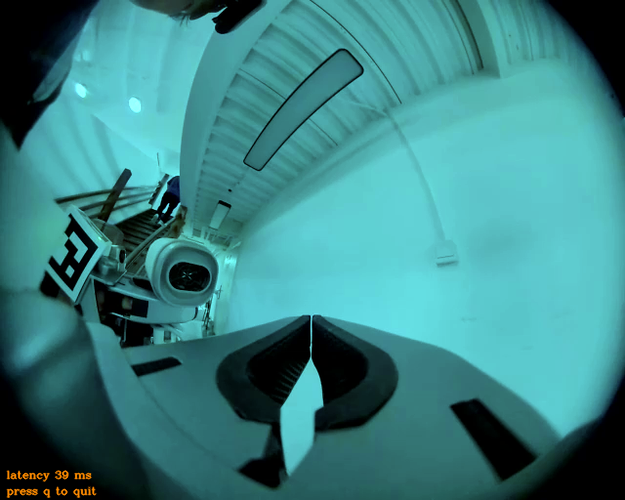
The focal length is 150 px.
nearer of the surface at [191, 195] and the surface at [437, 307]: The surface at [437, 307]
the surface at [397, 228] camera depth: 649 mm
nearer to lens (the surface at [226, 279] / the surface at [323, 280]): The surface at [323, 280]
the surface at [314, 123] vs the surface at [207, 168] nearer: The surface at [314, 123]
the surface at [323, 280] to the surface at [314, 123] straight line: 1332 mm
